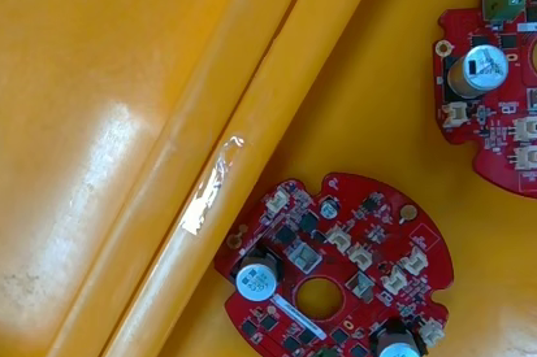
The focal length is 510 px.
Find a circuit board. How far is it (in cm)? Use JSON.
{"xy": [381, 253], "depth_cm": 20.2}
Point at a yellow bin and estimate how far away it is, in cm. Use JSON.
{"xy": [105, 55], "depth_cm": 20.6}
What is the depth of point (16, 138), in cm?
21.3
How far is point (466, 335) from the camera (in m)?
0.219
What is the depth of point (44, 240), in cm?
22.0
